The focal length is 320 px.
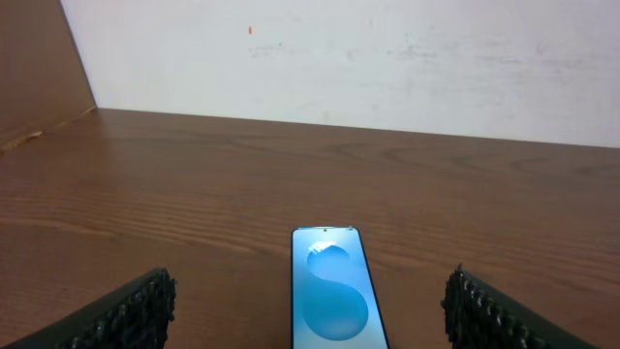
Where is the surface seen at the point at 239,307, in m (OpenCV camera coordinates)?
(-0.063, 0.115, 0.271)

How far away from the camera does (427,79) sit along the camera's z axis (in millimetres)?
550

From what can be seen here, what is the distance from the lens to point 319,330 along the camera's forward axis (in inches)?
9.74

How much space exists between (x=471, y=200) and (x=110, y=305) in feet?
1.42

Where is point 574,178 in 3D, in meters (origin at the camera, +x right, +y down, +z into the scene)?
(0.398, 0.006, 0.472)

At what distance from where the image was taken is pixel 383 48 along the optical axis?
535mm

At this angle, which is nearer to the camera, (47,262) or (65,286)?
(65,286)

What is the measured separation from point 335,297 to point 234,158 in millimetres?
294

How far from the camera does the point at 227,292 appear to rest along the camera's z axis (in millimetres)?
284

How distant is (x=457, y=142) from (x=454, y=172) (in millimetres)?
113

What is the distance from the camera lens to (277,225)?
365 millimetres

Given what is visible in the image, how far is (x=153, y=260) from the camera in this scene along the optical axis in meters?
0.31

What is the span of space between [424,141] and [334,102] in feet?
0.59

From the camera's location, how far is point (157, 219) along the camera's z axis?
1.203ft

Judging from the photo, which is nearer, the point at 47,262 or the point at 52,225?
the point at 47,262

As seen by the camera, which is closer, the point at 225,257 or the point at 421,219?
the point at 225,257

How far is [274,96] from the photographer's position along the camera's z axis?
1.979 ft
